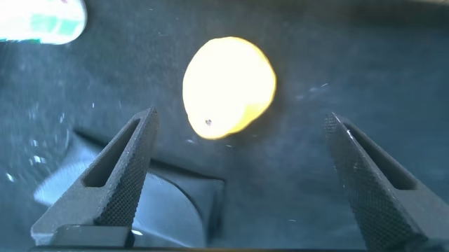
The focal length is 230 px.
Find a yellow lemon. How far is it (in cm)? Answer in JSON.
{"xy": [228, 84], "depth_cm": 13.6}
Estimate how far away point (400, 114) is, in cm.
19.4
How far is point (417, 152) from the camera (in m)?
0.203
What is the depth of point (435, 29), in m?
0.172
